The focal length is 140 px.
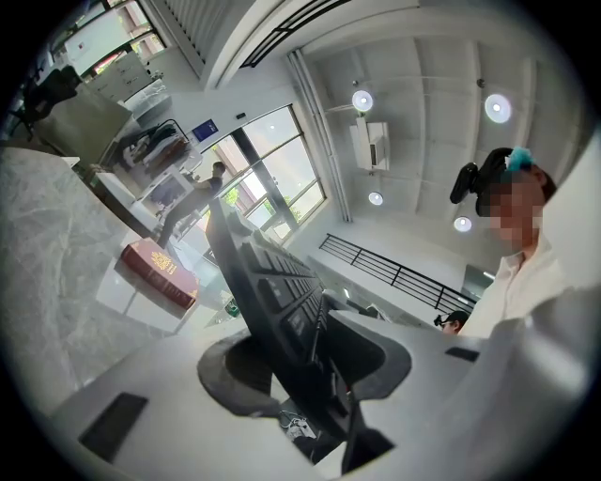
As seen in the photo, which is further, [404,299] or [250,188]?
[250,188]

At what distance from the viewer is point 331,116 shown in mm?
2149

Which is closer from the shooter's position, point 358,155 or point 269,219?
point 358,155

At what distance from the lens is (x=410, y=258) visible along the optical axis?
2.293 meters

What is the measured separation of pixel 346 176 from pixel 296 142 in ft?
4.482

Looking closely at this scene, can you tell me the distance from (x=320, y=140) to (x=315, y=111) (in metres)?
0.594

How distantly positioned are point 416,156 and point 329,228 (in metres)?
2.420

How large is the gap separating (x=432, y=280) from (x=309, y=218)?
2814 mm

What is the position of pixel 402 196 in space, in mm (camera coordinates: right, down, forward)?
(2064, -961, 2509)

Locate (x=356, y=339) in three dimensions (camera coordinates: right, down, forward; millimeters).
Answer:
(28, 50, 62)

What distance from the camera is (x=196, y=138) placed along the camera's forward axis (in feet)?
5.429

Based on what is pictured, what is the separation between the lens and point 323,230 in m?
3.468

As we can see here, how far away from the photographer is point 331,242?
336.1 centimetres

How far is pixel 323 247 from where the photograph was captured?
3401 millimetres

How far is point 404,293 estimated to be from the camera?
2.095m

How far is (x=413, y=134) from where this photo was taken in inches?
62.50

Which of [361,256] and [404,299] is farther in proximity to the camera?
[361,256]
